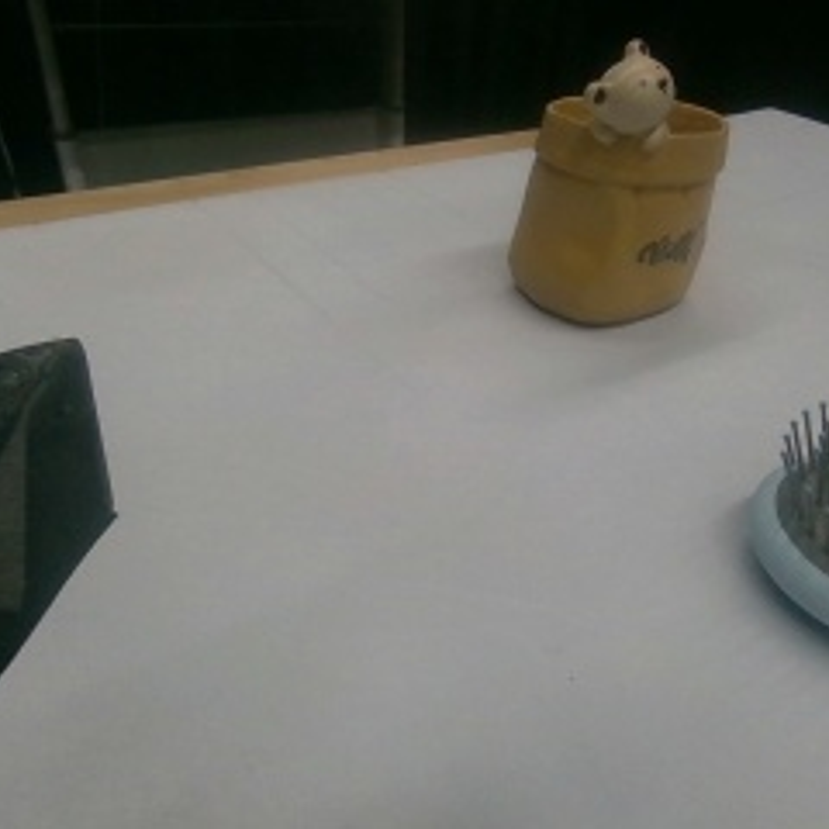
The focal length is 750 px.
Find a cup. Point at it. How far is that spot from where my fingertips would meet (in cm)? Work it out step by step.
Where the fingertips would meet: pixel (476, 383), depth: about 10.8 cm
Cup: pixel (616, 215), depth: about 28.8 cm
Ahead = object depth - fingertip depth = 28.8 - 10.8 = 18.0 cm
Right of the fingertips: about 6.2 cm
Down from the fingertips: about -7.2 cm
Distance = sqrt(ahead^2 + right^2 + down^2) = sqrt(18.0^2 + 6.2^2 + (-7.2)^2) = 20.4 cm
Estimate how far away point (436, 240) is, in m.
0.388
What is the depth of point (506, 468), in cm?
23.6
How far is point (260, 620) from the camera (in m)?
0.183
